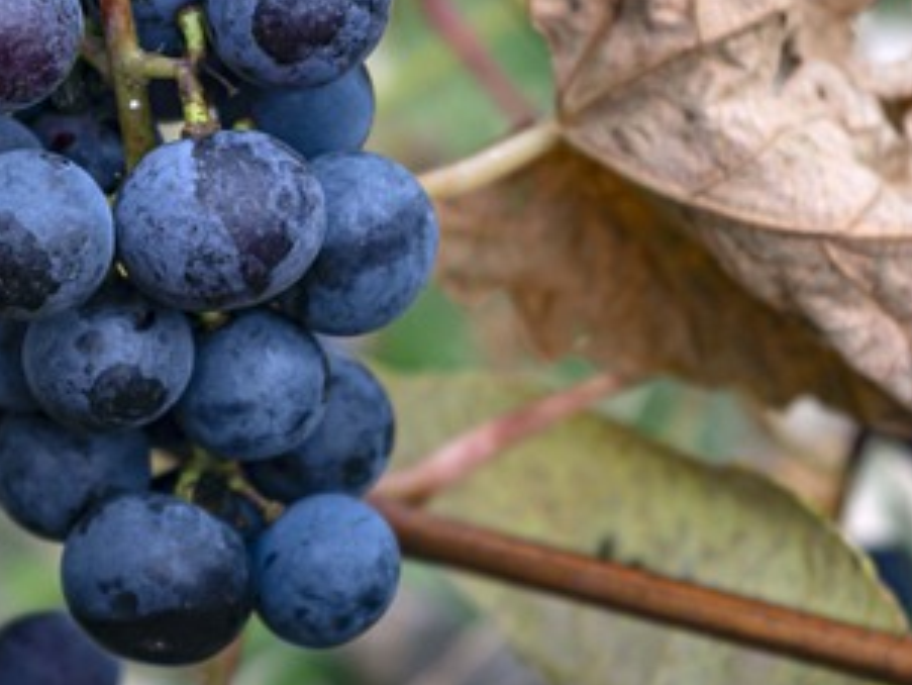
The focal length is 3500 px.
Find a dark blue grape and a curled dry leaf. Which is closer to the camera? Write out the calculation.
Dark blue grape: at (219, 222), depth ≈ 26.9 cm
Curled dry leaf: at (765, 128), depth ≈ 32.2 cm
Comparison: 26.9 < 32.2
Answer: dark blue grape
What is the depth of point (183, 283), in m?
0.271
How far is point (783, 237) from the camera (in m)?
0.323
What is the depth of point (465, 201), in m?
0.347
